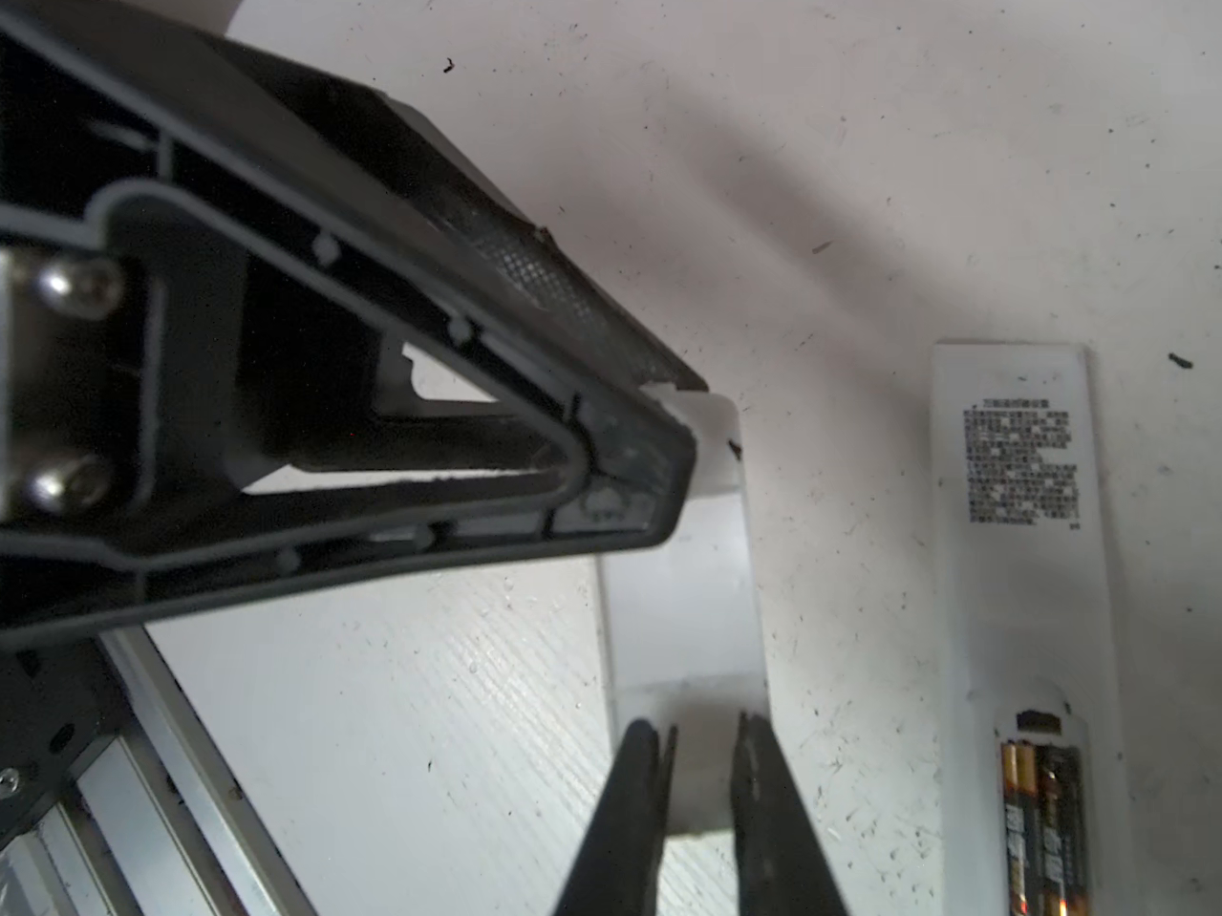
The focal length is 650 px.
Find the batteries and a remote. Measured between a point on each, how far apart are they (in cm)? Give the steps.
Batteries: pixel (1047, 841), depth ≈ 17.5 cm
Remote: pixel (1025, 574), depth ≈ 19.4 cm
Offset in the image plane ≈ 6.3 cm
Depth offset = 19.4 - 17.5 = 1.9 cm
Straight-line distance = √(offset in the image plane² + depth offset²) = √(6.3² + 1.9²) = 6.6 cm
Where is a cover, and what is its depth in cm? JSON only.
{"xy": [684, 612], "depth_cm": 9.7}
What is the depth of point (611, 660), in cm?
9.8
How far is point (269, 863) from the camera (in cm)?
22.7
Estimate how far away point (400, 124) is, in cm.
10.8
